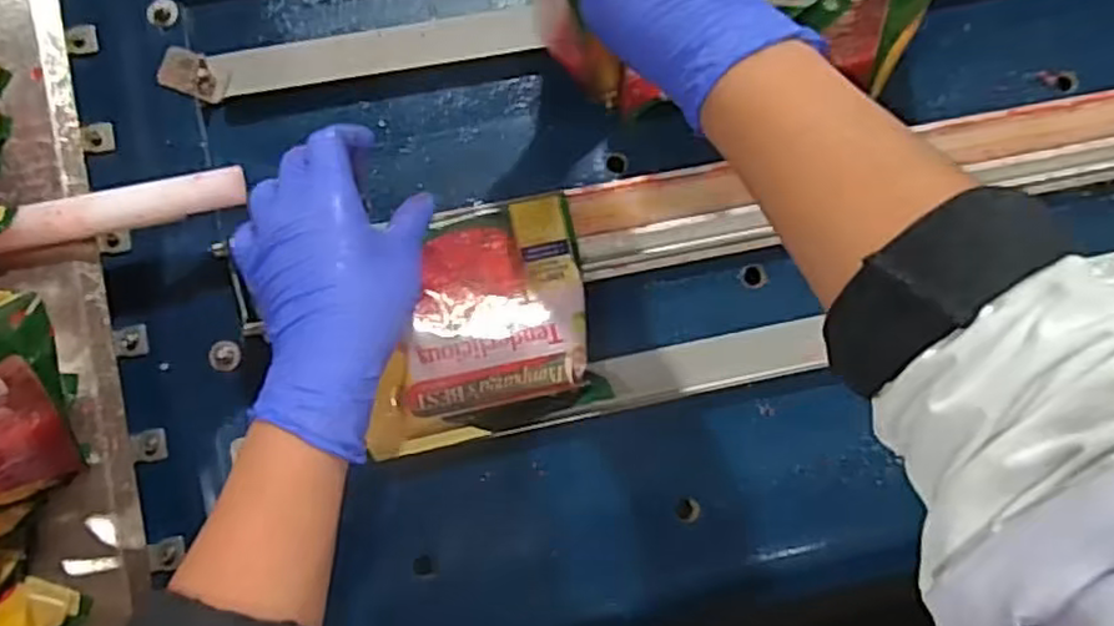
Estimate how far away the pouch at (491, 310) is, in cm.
47.2
